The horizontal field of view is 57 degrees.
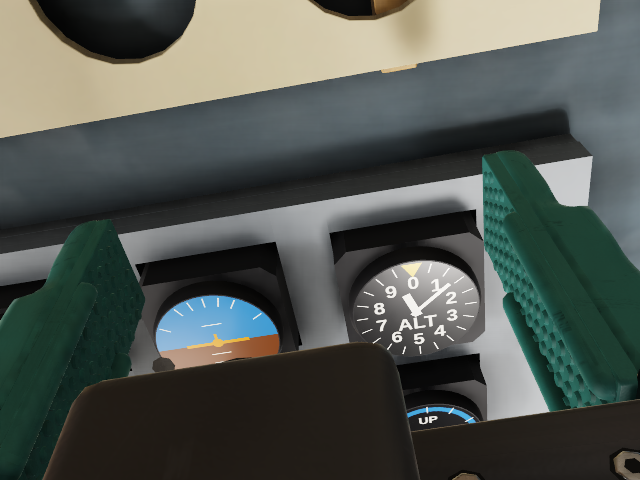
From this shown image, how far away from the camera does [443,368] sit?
261 millimetres

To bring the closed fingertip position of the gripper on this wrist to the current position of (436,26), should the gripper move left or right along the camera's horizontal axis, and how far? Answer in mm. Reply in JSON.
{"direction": "right", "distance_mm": 41}

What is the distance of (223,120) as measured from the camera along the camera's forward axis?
219 millimetres

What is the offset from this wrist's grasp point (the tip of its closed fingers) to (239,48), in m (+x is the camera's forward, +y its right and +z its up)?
(0.029, -0.021, 0.058)

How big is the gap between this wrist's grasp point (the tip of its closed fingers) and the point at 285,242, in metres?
0.07

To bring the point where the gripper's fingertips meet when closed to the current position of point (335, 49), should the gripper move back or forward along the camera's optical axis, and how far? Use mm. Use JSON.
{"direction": "forward", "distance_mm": 31}

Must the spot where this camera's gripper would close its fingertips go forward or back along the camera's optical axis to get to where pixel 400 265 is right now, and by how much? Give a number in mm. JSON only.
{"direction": "forward", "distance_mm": 50}

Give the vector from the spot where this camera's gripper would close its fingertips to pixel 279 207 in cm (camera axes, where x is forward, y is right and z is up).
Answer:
(6.0, -1.0, 1.0)

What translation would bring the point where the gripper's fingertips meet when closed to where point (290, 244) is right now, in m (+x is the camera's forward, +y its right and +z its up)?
(0.069, -0.007, -0.004)

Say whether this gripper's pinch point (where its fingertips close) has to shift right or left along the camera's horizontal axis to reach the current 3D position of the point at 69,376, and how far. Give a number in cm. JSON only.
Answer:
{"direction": "left", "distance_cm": 4.6}

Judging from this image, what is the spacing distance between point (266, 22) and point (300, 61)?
1.6 centimetres

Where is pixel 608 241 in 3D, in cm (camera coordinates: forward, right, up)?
(11.1, 5.4, 0.0)

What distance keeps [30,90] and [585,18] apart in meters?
0.18

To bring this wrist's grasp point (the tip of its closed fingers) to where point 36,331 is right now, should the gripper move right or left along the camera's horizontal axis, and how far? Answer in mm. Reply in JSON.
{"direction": "left", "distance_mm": 51}

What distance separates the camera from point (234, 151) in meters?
0.23

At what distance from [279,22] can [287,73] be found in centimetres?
1.6

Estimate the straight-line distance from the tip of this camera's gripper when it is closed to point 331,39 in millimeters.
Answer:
68

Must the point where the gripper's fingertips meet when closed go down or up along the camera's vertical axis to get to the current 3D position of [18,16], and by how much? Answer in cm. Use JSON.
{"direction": "up", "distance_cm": 6.5}

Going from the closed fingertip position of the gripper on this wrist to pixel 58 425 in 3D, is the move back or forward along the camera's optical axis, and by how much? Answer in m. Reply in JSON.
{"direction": "back", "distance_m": 0.045}

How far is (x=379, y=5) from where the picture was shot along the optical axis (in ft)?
0.61
